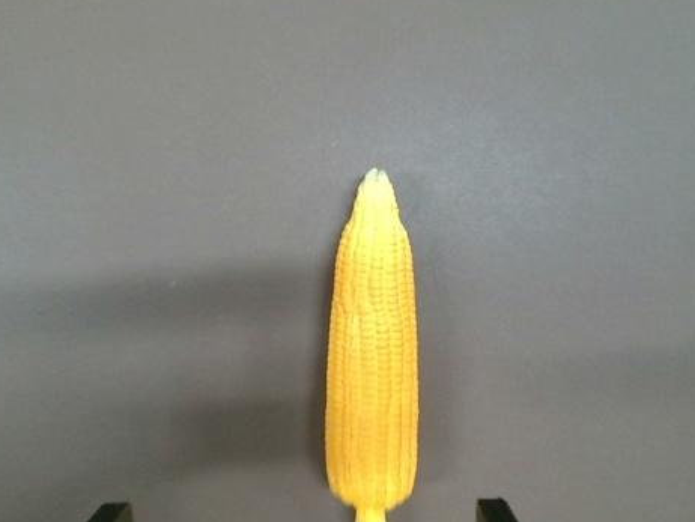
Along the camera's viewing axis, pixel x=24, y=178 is 0.32 meters out.
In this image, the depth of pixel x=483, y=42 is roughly 0.32 meters.
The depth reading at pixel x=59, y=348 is 0.33 meters.
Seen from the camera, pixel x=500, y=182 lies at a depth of 0.32 meters.
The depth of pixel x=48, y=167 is 0.32 meters.
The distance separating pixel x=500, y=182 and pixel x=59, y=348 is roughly 0.27 meters.
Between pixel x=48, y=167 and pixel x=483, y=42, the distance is 0.25 meters.
